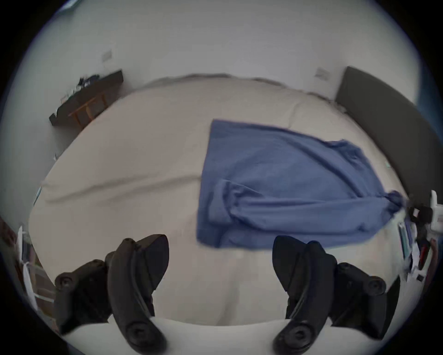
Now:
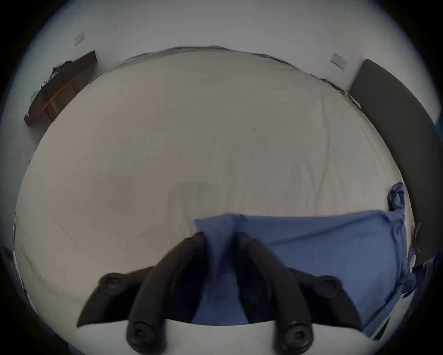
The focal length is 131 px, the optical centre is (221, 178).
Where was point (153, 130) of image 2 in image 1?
[197, 123]
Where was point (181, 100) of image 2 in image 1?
[207, 112]
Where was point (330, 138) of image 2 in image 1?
[290, 125]
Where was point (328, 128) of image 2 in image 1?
[292, 121]
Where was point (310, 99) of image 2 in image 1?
[285, 108]
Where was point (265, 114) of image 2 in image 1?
[250, 117]
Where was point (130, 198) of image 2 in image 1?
[192, 141]
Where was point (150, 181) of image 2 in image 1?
[200, 137]
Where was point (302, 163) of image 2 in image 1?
[265, 133]
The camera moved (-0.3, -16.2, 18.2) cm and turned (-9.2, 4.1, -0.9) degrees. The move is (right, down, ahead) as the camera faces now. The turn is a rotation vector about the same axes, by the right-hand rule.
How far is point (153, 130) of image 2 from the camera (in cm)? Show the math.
In image 1: (197, 123)
Lens distortion: too large to triangulate
Estimated depth ~ 15.9 cm
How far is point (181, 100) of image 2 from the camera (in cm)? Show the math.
In image 1: (207, 112)
Lens distortion: too large to triangulate
Estimated depth ~ 20.1 cm
